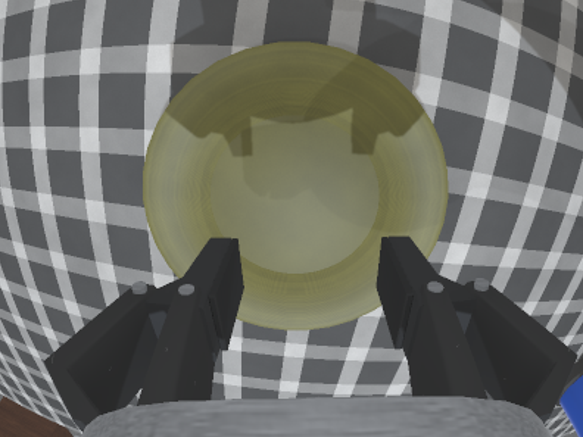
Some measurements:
farther from camera: the spot at (71, 196) or the spot at (56, 290)? Return JSON.
Answer: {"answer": "spot at (56, 290)"}
What's the distance from my viewpoint to the spot at (15, 66) in inches? Return JSON.
Answer: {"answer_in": 6.1}
Could you estimate how far the plate at (295, 178) is from the camera in inches? Return JSON.
Answer: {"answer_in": 7.2}
Check whether the distance from the camera to the spot at (501, 36) exceeds 3 in. Return JSON.
Answer: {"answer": true}
If I'm looking through this camera, how far away is the spot at (270, 202) in inches? Return JSON.
Answer: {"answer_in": 7.4}
What distance is the spot at (172, 22) from the camera at in inches? Return JSON.
Answer: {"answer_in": 5.9}
Estimate the camera's range to the spot at (346, 162). (Unit: inches) Return JSON.
Answer: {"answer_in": 7.0}
Length of the straight line joining the spot at (15, 66) and the plate at (295, 178) in inches? Return JSON.
Answer: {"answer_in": 8.8}
